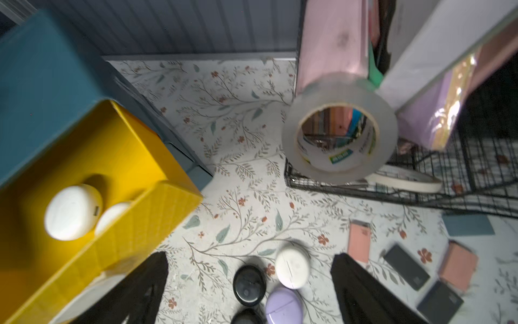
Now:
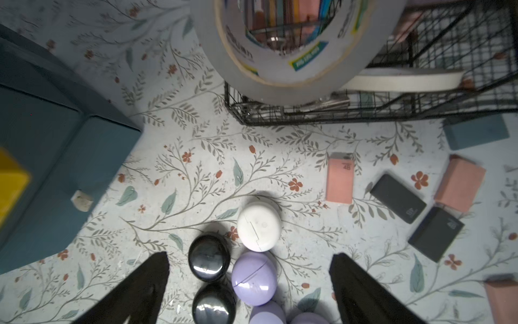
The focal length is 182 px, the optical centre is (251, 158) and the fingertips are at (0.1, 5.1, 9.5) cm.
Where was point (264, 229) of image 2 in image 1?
[297, 270]
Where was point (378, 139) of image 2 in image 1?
[390, 216]
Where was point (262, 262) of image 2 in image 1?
[292, 298]
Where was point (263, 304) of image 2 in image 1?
out of view
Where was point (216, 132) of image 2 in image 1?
[266, 187]
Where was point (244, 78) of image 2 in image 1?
[301, 164]
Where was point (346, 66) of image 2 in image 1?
[364, 169]
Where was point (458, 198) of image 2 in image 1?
[457, 277]
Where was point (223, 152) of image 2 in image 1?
[269, 203]
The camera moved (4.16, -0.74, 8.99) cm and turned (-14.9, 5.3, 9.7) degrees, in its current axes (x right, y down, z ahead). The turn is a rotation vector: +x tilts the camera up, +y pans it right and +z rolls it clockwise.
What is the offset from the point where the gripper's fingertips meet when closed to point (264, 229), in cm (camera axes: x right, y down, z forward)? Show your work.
In image 1: (297, 270)
Lens distortion: small, but non-square pixels can throw off triangulation
Depth by eye ≈ 19.1 cm
Right of the camera ≈ 1.4 cm
Down from the camera ≈ 7.0 cm
Offset = (right, down, depth) - fingertips = (1.4, 7.0, 19.1) - (0.1, 5.1, 9.5) = (1.3, 1.9, 9.6) cm
Would closing now pinch that exact spot? no
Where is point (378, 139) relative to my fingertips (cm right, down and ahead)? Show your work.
In image 1: (390, 216)
Lens distortion: small
With the camera's turn undone = (390, 216) rotated by (14.9, -5.3, -9.7) degrees = (365, 145)
Shift in x = 365 - 378 = -13 px
Pixels from centre = 365 - 251 = 114 px
Depth = (focal length · move right - pixels from centre · move ahead) / shift = (182 · 4.16 - 114 · 8.99) / (-13) = (757.12 - 1024.86) / (-13) = -267.74 / (-13) = 20.6 cm
Right of the camera ≈ 14.5 cm
Down from the camera ≈ -2.0 cm
Offset = (right, down, depth) - fingertips = (14.5, -2.0, 20.6) - (0.1, 5.1, 9.5) = (14.4, -7.1, 11.1) cm
Would closing now pinch that exact spot? no
